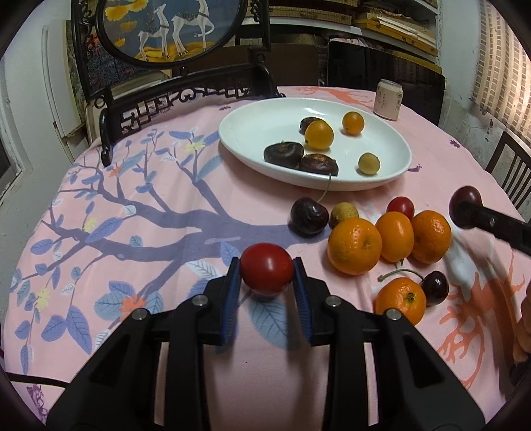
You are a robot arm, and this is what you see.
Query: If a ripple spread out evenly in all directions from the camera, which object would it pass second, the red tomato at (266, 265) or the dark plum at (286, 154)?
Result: the dark plum
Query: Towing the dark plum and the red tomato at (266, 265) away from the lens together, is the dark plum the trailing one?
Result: no
